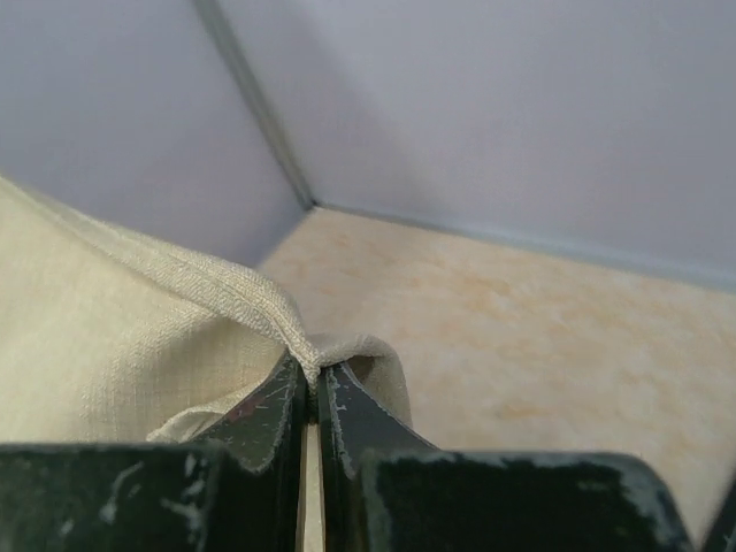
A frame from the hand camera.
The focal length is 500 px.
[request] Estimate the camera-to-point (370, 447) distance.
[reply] 73 mm
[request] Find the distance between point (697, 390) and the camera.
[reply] 549 mm
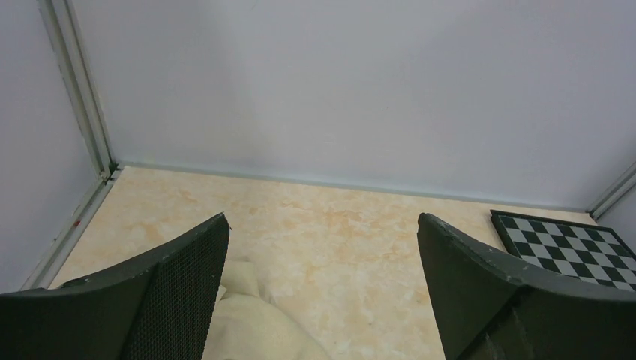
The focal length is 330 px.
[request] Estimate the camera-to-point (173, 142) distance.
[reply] 648 mm
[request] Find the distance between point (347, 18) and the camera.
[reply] 520 mm
